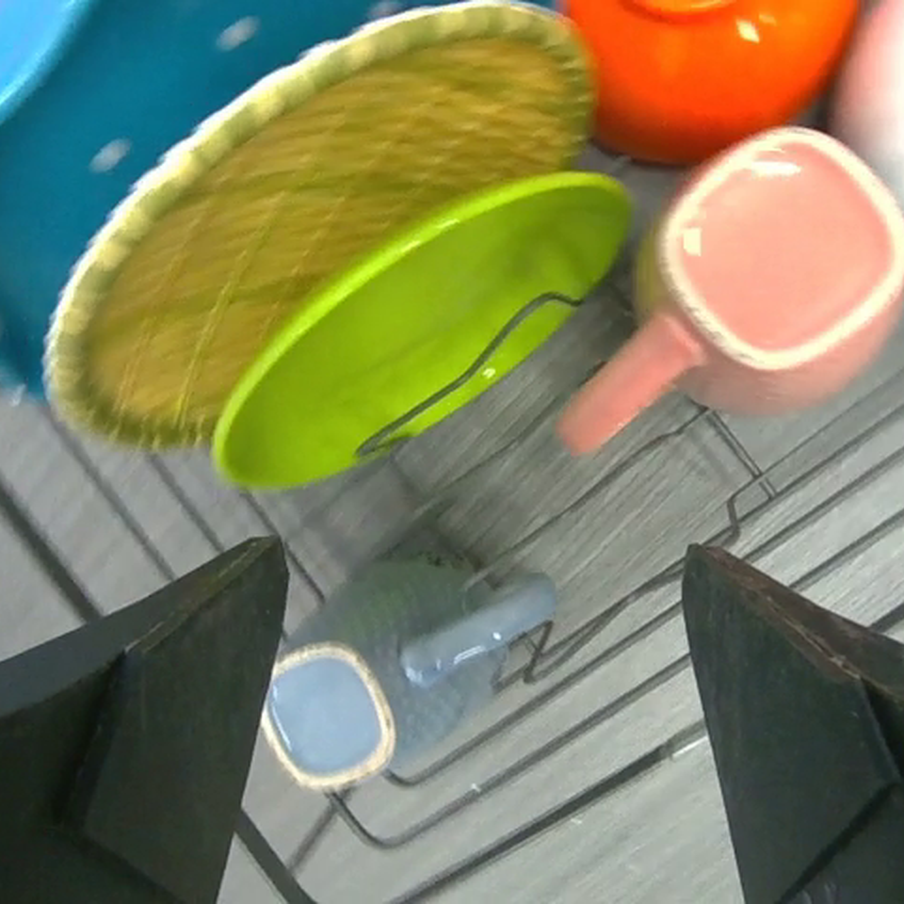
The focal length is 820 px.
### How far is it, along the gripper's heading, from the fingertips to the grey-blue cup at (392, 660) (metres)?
Approx. 0.028 metres.

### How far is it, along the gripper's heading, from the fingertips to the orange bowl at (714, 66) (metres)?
Approx. 0.160 metres.

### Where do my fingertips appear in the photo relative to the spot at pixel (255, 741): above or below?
Above.

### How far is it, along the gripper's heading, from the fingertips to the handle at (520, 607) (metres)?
Approx. 0.052 metres.

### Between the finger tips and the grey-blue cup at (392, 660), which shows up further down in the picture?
The grey-blue cup at (392, 660).

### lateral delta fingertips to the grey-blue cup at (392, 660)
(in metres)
Left by 0.027 metres.

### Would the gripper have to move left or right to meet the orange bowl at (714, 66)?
Right.

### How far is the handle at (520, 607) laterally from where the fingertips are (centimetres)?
Right by 1.2 centimetres.

